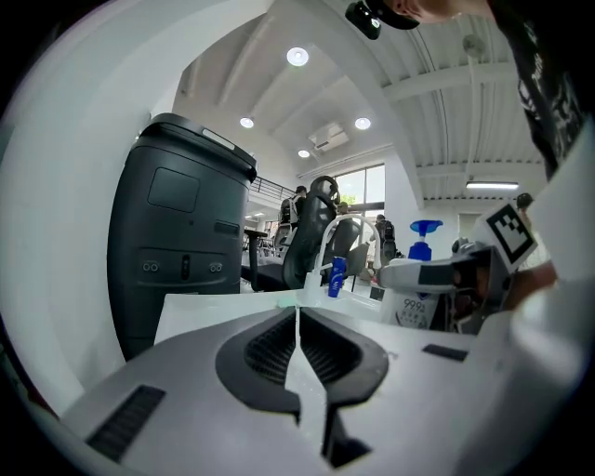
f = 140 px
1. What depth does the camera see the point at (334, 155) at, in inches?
211.1 inches from the camera.
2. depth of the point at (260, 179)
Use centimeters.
About 596.7 centimeters.
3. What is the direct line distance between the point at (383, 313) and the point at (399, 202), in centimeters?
I get 517.3 centimeters.
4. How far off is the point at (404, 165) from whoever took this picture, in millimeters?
2005 millimeters.
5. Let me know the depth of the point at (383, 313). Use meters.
I'd say 0.138 meters.
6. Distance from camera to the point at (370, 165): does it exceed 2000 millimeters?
yes
